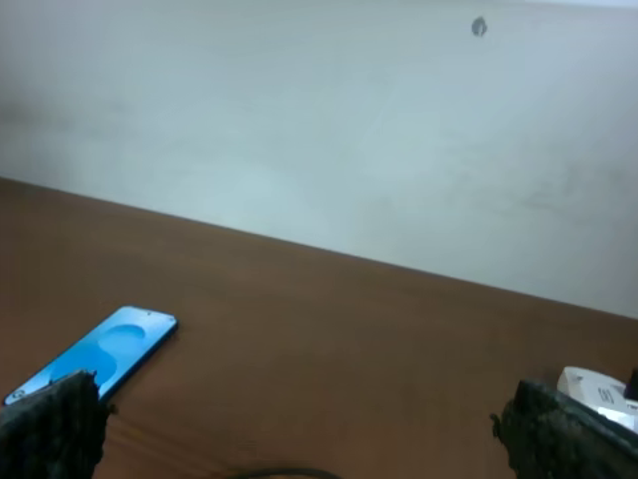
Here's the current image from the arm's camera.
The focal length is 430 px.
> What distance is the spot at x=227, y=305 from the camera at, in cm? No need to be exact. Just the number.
52
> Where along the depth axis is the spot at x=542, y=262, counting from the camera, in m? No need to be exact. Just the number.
0.60
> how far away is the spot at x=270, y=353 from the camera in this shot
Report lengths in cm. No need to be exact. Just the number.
45
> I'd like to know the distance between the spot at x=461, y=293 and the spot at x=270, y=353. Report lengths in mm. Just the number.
302
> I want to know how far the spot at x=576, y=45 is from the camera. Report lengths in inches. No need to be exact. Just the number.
20
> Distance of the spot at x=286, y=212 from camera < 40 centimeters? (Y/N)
N
